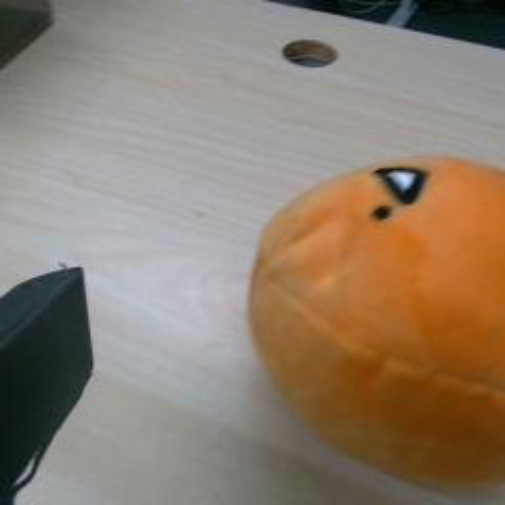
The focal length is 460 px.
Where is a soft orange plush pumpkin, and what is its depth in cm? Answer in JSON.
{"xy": [398, 255], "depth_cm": 13.3}
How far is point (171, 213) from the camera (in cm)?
28.4
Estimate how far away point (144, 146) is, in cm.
32.5
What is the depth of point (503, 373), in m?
0.112
